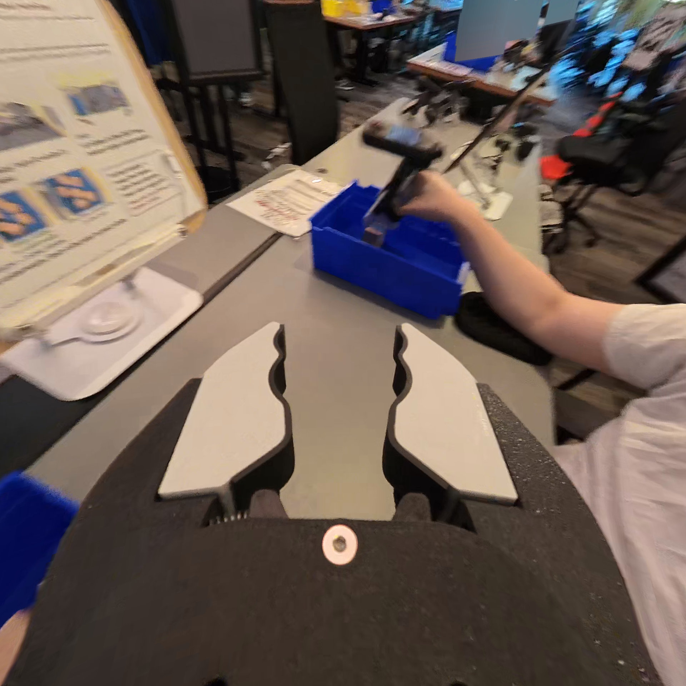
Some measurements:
The scene depth at pixel (466, 489) is 6.3 centimeters.
From the viewpoint, pixel (419, 154) is farther than pixel (123, 438) by approximately 9.2 centimeters.
The z-distance from the camera to pixel (93, 102) is 28.2 centimeters.
The distance from the camera to pixel (590, 64) is 475.6 centimeters.
Of the two, pixel (482, 80) and pixel (650, 209), the one nearest the camera is pixel (482, 80).
